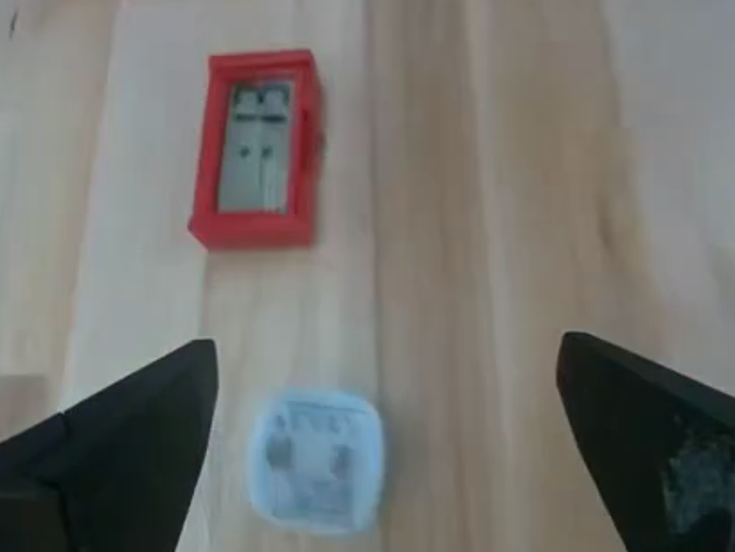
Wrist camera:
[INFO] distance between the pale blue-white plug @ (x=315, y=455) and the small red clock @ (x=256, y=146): 0.097 m
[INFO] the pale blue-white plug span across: 0.030 m
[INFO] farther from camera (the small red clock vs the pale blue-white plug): the small red clock
